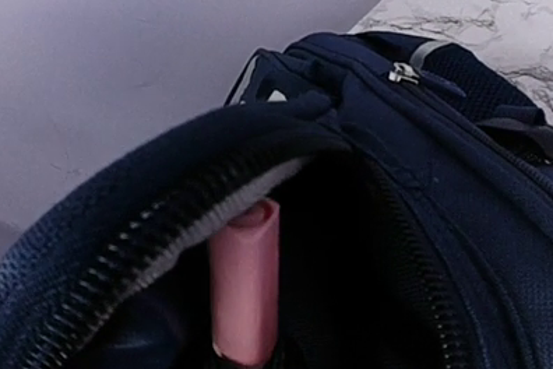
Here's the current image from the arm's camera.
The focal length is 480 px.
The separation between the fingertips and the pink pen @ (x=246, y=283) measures 0.031 m.
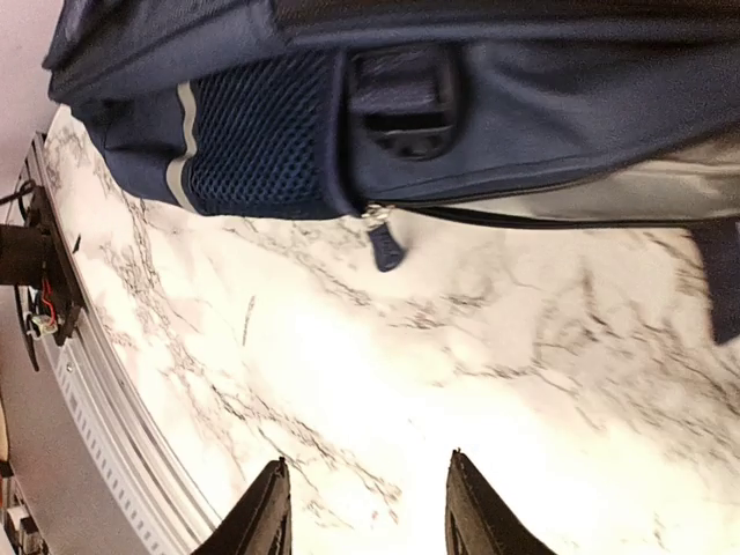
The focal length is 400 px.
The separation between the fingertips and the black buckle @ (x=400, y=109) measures 0.098 m.
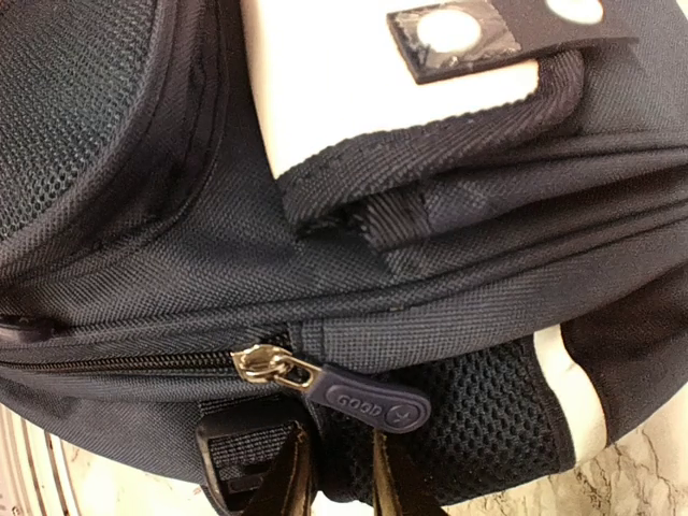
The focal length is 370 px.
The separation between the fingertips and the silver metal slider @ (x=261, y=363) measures 0.038 m.
